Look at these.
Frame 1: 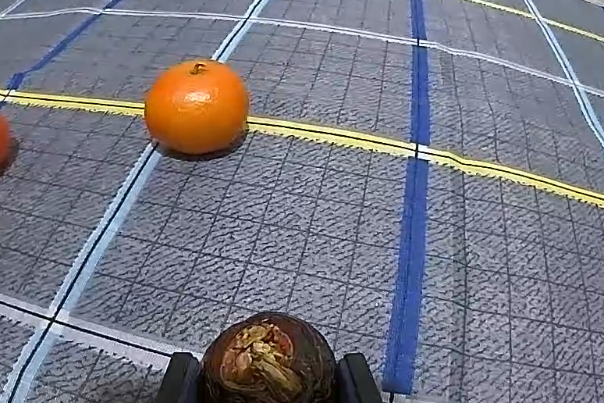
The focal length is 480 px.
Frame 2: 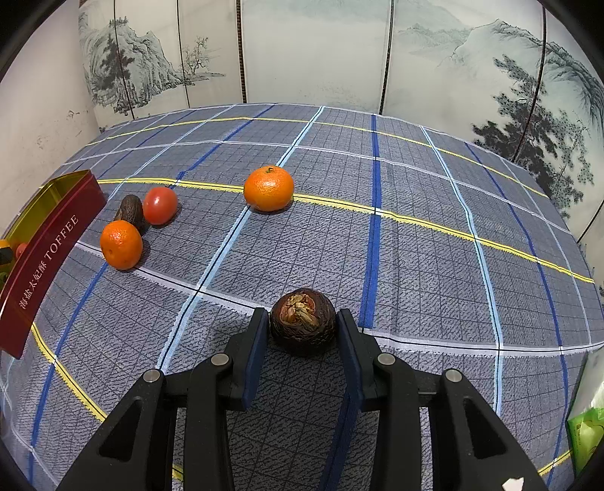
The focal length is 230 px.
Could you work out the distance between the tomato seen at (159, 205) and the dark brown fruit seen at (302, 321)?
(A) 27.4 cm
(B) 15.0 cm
B
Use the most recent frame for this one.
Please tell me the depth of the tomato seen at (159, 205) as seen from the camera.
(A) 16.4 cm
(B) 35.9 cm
A
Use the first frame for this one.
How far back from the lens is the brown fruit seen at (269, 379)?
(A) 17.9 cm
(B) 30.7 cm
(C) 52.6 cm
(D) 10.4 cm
D
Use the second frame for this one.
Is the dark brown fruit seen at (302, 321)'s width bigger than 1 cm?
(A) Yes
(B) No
A
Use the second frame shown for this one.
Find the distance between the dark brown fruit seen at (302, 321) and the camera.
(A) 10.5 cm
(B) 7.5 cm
A
